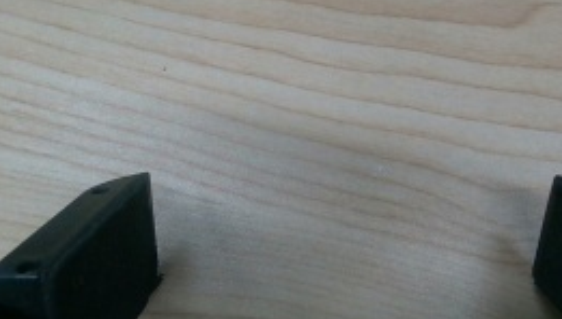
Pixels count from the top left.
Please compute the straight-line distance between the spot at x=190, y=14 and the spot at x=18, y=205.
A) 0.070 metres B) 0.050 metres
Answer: A
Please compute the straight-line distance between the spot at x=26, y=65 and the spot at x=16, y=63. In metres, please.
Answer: 0.003 metres
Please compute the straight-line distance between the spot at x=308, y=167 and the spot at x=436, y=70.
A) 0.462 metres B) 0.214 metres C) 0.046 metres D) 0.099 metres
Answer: C
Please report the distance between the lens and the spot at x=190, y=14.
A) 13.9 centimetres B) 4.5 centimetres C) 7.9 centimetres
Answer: A
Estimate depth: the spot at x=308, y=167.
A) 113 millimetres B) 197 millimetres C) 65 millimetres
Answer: A
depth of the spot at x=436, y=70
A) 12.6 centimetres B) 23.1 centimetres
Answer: A
